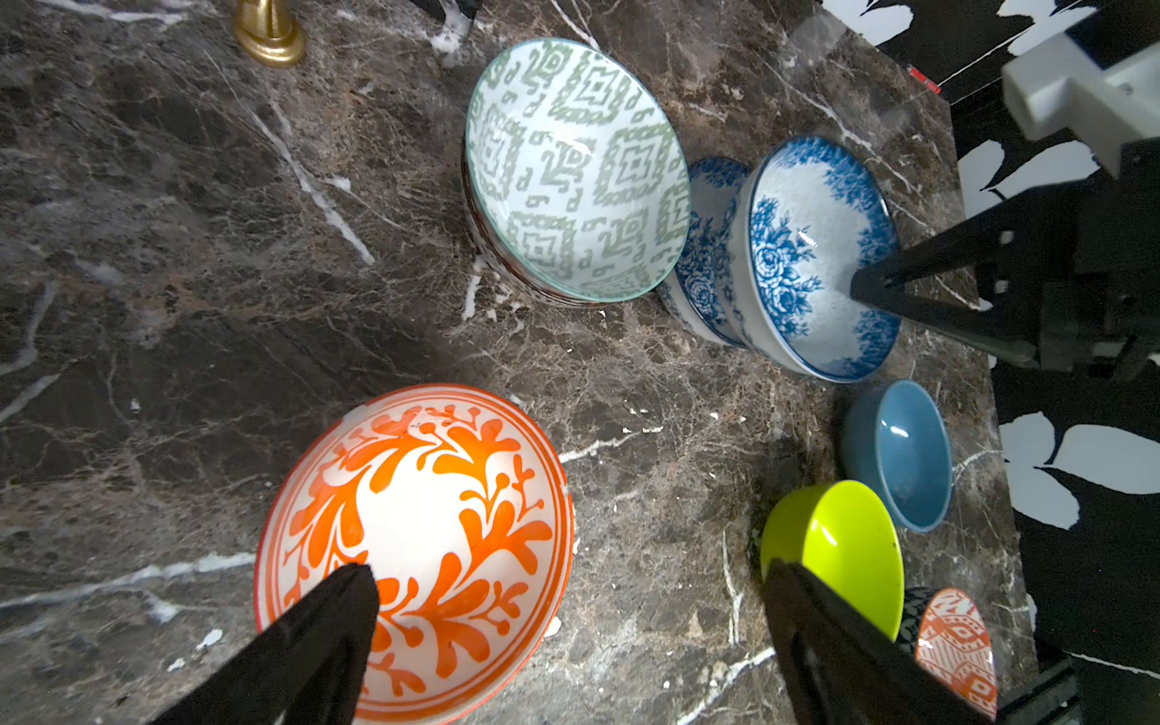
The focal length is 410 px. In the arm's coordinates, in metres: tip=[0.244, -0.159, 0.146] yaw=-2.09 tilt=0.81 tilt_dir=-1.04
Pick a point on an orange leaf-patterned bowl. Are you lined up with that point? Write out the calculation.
Orange leaf-patterned bowl: at (414, 546)
Spot straight below the gripper: (457, 510)
Gap right in the image: about -0.018 m
Gap up in the image: about -0.014 m
Image right, in the arm's axes = (cos(yaw), sin(yaw)) = (cos(-2.09), sin(-2.09)) = (-0.496, -0.868)
Image up, in the arm's axes = (-sin(yaw), cos(yaw)) = (0.868, -0.496)
Move = gap right * image right + gap up * image up = -0.018 * (-0.496, -0.868) + (-0.014) * (0.868, -0.496) = (-0.003, 0.023) m
Target = tip + move = (0.244, -0.159) + (-0.003, 0.023) = (0.241, -0.136) m
Length of the move = sqrt((-0.003)^2 + 0.023^2) = 0.023 m
Lined up (within 0.02 m)? 0.023 >= 0.02, so no
